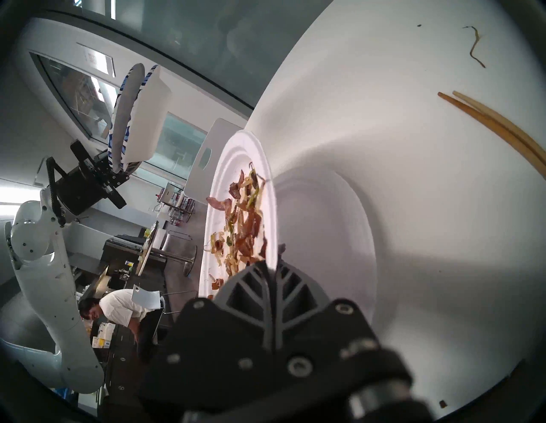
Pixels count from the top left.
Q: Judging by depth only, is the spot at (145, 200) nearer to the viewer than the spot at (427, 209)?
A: Nope
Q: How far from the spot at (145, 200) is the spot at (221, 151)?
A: Roughly 521.5 centimeters
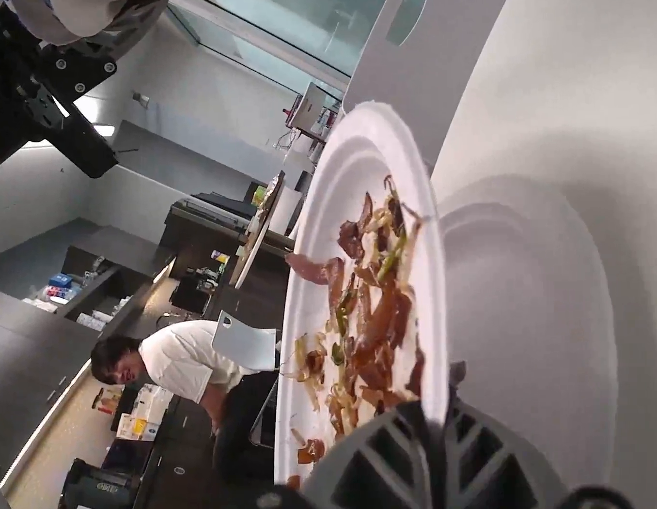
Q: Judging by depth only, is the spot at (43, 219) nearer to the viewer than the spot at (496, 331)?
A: Nope
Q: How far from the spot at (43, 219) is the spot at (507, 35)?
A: Roughly 549.6 centimeters
